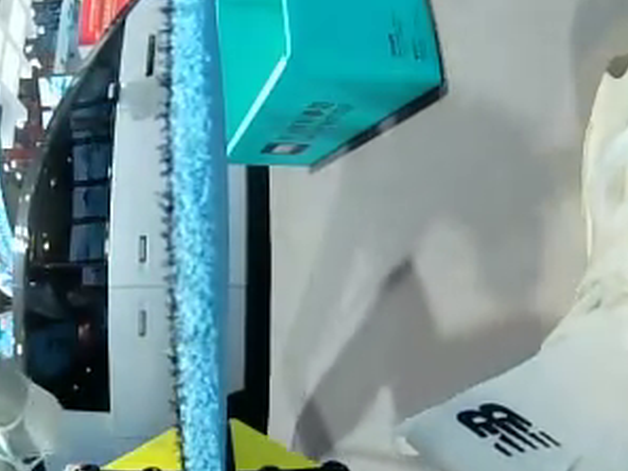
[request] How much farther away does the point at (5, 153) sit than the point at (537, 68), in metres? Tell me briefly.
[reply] Looks like 5.31 meters.
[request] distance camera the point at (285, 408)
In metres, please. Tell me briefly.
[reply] 0.82 meters, roughly.
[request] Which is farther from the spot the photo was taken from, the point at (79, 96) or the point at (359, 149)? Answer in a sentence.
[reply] My answer is the point at (79, 96).
